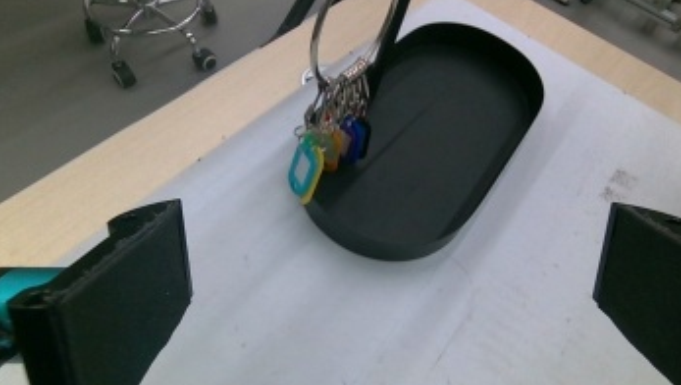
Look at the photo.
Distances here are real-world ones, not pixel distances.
Question: Measure the straight-line distance from the point at 2,97 to the point at 413,246. Answer in a sentence.
Answer: The vector from the point at 2,97 to the point at 413,246 has a length of 51.7 in.

Question: Find the depth of the point at 116,36. Answer in a sentence.
Answer: The distance from the camera to the point at 116,36 is 46.5 in.

Question: Camera-to-point at 495,175 range? Answer in a sentence.
Answer: The range from the camera to the point at 495,175 is 14.8 in.

Question: How far is it from the point at 193,317 over to the point at 132,329? Answer in a sentence.
Answer: Going straight from the point at 193,317 to the point at 132,329 covers 9.2 in.

Question: Find the depth of the point at 193,317. Tell me briefly.
Answer: The point at 193,317 sits 11.3 in from the camera.

Question: Guess how far the point at 132,329 is from the lens. Answer in a sentence.
Answer: The distance from the camera to the point at 132,329 is 2.8 in.

